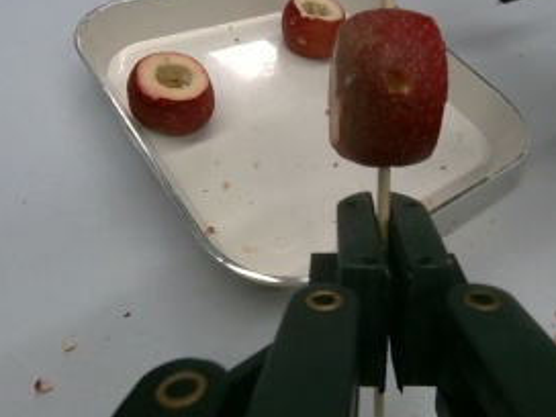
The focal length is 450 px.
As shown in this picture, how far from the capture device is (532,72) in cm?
24.1

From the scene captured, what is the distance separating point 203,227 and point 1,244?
0.194 feet

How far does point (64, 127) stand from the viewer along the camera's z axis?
0.571 feet

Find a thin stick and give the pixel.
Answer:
[385, 197]

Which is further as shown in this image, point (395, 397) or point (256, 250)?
point (256, 250)

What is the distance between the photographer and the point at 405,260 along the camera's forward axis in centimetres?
7.2

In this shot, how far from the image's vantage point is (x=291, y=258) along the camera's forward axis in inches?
5.87

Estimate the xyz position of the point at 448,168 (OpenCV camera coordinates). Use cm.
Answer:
(7.3, -1.7, 18.2)

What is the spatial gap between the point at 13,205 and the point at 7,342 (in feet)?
0.151

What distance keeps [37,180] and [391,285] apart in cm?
13.2

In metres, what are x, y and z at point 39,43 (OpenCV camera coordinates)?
(-0.100, -0.070, 0.199)

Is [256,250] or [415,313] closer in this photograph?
[415,313]

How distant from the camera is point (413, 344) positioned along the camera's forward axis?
7.0 centimetres

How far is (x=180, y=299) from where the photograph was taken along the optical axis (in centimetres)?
14.0

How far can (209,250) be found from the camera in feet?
0.423

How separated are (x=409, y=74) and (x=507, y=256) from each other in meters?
0.127

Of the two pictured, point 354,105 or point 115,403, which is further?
point 115,403

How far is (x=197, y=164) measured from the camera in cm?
16.7
